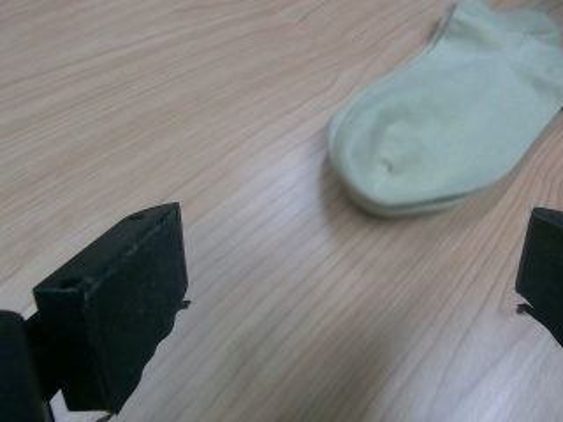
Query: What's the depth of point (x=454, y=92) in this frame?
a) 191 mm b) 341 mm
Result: a)
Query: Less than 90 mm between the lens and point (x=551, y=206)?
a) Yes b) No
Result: b)
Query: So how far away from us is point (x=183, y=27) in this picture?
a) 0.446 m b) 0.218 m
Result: b)
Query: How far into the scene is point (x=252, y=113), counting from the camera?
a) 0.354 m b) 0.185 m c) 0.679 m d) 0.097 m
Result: b)
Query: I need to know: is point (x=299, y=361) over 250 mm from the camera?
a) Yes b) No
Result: b)
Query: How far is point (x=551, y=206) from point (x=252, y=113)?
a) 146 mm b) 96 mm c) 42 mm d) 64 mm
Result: a)
